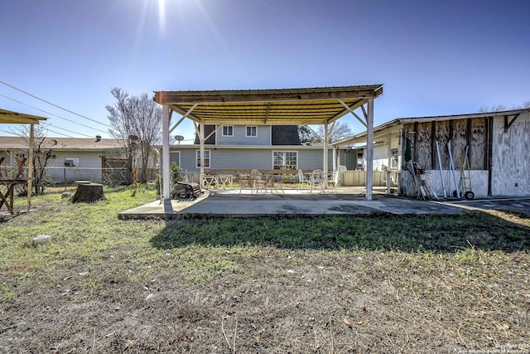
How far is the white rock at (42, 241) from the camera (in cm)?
364.4
